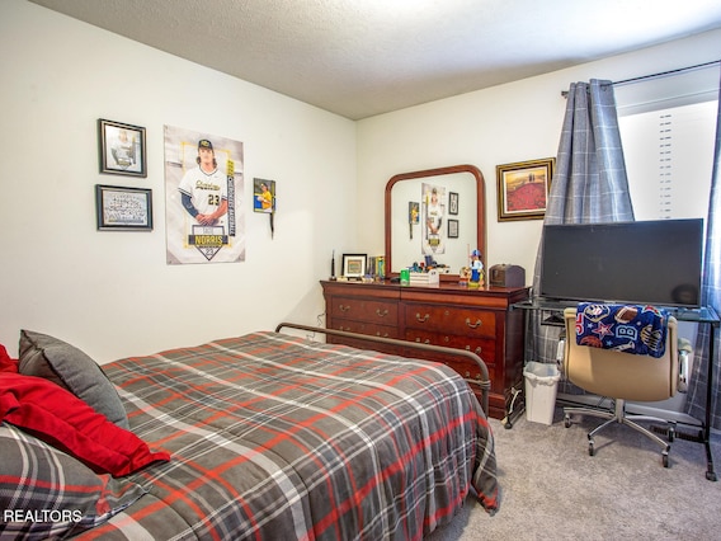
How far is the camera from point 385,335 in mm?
3720

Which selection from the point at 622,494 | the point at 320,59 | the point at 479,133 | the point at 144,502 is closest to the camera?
the point at 144,502

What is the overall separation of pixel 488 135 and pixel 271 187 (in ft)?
6.43

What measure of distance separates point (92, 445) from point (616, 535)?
2.04 metres

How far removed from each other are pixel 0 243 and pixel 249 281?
1623mm

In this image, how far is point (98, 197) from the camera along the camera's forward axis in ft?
8.78

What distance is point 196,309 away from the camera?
323 cm

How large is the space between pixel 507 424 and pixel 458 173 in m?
2.17

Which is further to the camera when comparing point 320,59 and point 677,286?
point 320,59

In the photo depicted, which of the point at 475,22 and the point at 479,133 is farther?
the point at 479,133

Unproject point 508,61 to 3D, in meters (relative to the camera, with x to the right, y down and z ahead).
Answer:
(1.11, -1.56, 3.09)

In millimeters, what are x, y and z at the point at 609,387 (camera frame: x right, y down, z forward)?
(1509, 709, 2480)

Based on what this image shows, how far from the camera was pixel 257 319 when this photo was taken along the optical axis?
3670mm

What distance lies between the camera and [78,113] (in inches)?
103

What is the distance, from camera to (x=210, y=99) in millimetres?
3280

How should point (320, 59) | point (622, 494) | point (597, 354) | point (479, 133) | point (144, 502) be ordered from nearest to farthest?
1. point (144, 502)
2. point (622, 494)
3. point (597, 354)
4. point (320, 59)
5. point (479, 133)

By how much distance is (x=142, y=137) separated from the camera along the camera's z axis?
287cm

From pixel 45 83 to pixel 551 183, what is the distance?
342 cm

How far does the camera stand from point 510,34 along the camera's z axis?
2.70m

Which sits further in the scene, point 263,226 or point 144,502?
point 263,226

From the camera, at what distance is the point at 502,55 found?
2.99 m

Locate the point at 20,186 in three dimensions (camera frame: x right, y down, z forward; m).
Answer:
(-1.91, -0.47, 2.41)

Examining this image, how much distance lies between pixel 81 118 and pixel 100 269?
94cm
